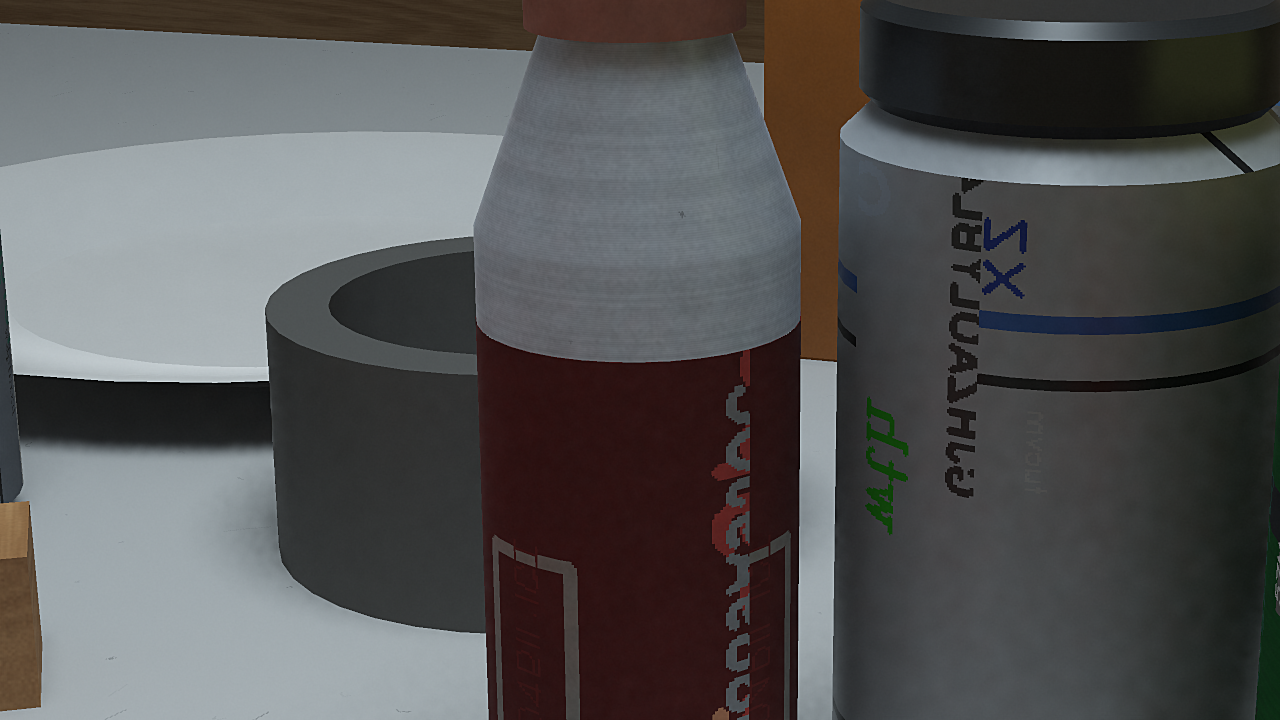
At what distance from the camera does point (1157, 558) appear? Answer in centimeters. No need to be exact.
approximately 32cm
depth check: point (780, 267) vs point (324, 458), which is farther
point (324, 458)
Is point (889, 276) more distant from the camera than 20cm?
yep
